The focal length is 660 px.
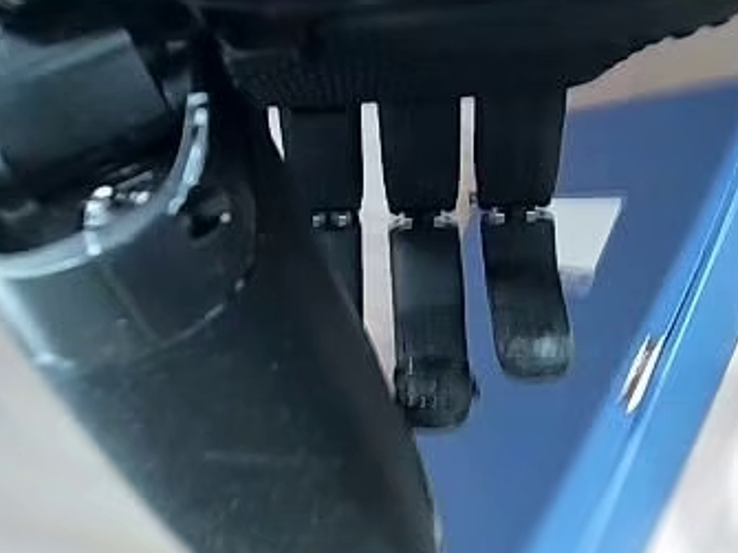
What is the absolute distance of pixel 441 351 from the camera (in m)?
0.140

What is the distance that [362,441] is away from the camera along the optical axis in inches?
3.00

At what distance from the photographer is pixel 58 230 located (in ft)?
0.192

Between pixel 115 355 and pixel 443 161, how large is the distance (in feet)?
0.315

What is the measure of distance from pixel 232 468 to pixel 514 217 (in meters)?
0.102

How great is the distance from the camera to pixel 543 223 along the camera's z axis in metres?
0.154

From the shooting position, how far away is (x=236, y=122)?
0.061 meters

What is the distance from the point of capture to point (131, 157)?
0.058m

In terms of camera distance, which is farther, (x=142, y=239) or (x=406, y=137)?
(x=406, y=137)

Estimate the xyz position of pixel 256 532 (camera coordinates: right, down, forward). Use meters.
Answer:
(-0.013, 0.029, 0.076)

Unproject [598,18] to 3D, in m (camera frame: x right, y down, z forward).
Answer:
(0.021, -0.024, 0.062)

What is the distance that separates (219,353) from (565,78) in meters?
0.050

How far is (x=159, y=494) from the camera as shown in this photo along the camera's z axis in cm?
7.1

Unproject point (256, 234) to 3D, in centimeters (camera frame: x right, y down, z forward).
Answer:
(-1.1, -0.4, 6.1)

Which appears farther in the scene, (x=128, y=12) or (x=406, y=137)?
(x=406, y=137)

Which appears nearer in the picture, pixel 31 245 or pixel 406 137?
pixel 31 245

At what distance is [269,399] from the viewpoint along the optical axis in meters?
0.067

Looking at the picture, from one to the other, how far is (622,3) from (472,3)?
0.046ft

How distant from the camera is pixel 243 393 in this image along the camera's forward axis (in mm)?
65

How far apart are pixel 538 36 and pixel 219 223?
0.035 meters
